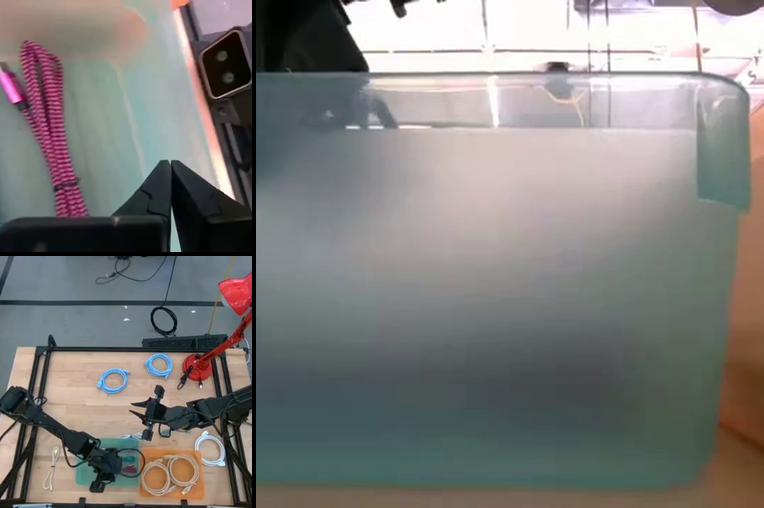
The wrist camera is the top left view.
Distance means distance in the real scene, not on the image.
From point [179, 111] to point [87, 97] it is 73 millimeters.
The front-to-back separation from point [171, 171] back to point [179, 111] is 91 millimeters.
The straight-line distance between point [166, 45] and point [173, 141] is 84 millimeters.
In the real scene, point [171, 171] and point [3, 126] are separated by 102 millimeters, point to point.
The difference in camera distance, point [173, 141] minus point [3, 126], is 36 millimeters.
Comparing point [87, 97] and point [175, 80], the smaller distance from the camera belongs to point [87, 97].
